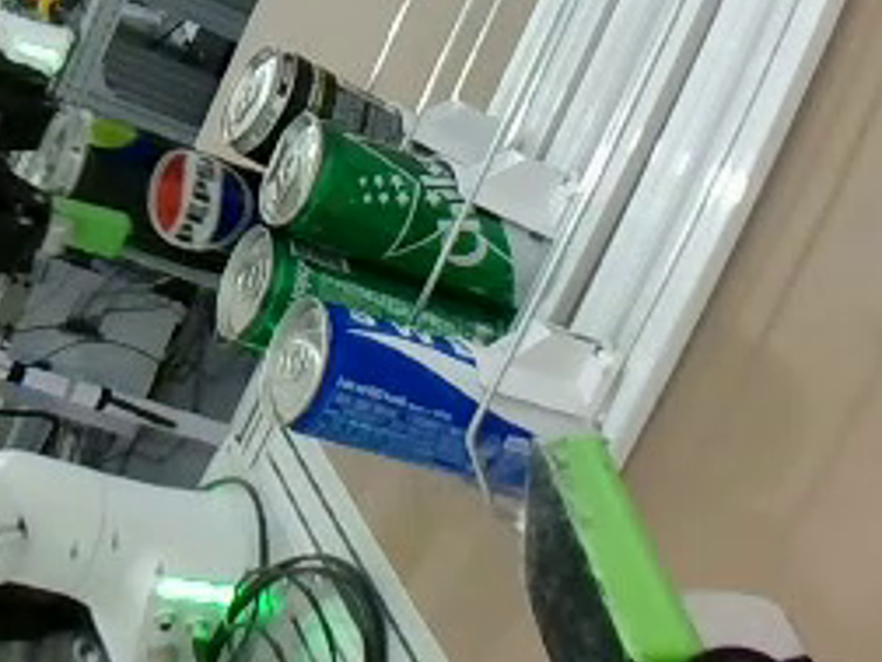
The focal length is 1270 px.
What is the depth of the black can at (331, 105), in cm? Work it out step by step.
True size ≈ 8.2 cm
Opposite edges: (225, 105), (393, 105)
Apparent size = 393 - 225 = 168 px
Depth = focal length × true size / apparent size = 1270 × 8.2 / 168 = 62.0 cm
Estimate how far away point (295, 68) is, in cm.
59.8
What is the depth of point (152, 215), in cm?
59.8
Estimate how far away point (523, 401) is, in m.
0.49
